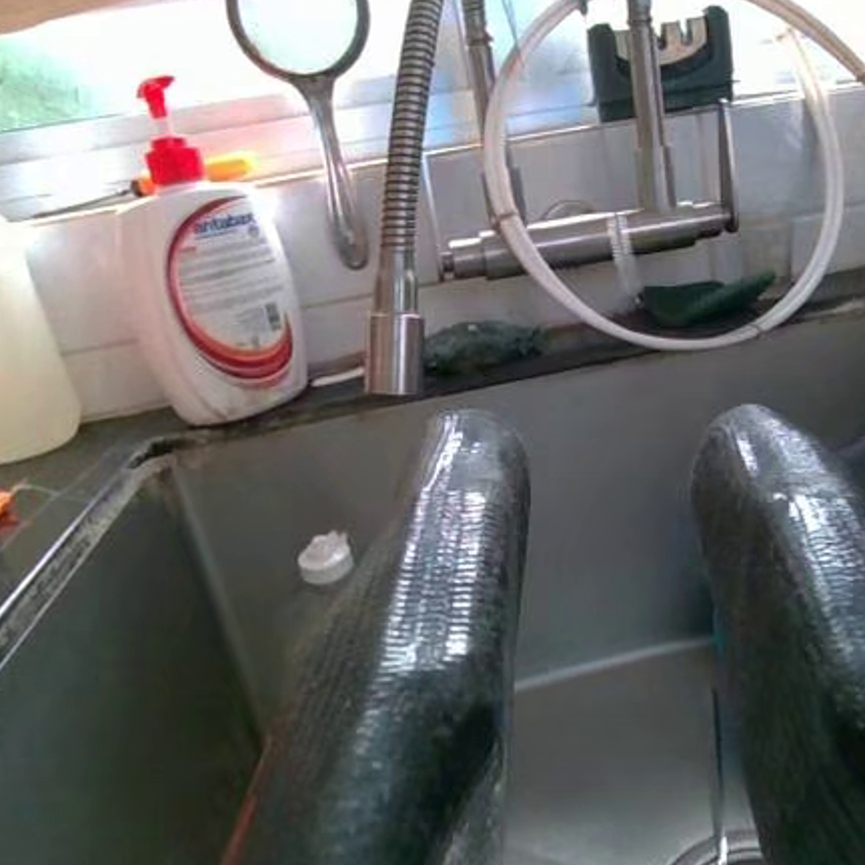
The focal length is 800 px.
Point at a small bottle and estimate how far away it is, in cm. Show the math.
Pixel: (213, 305)
Edges: (156, 78), (241, 418)
Apparent size = √((241 − 156)² + (418 − 78)²) = 350 px
Actual size ≈ 19.1 cm
Depth = focal length × actual size / apparent size = 800 × 19.1 / 350 = 43.7 cm
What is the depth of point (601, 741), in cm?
48.9
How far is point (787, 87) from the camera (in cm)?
53.1
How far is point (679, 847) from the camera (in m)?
0.414
